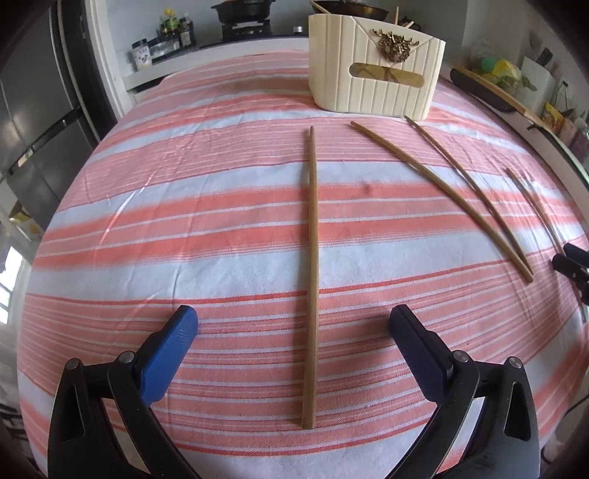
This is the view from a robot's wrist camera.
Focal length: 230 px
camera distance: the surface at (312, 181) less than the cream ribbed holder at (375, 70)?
yes
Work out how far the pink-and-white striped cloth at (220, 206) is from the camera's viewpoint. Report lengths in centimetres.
It's 15.2 centimetres away.
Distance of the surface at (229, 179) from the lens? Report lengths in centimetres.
Its depth is about 16.8 centimetres.
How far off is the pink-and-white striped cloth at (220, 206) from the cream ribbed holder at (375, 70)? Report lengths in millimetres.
approx 225 millimetres
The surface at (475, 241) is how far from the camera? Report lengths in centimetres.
I'd estimate 13.2 centimetres.
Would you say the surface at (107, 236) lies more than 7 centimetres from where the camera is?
yes
